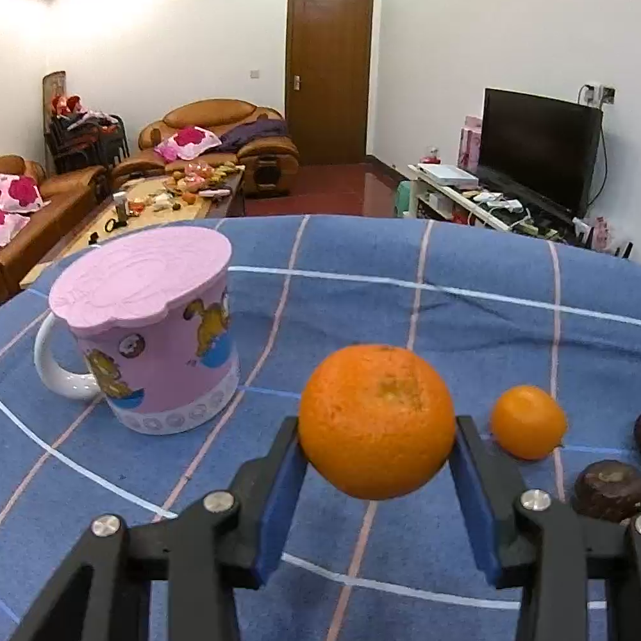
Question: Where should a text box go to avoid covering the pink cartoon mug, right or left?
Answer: right

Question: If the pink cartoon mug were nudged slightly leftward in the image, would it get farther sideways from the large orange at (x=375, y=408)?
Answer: yes

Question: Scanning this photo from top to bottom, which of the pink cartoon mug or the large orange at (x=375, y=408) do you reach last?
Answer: the large orange

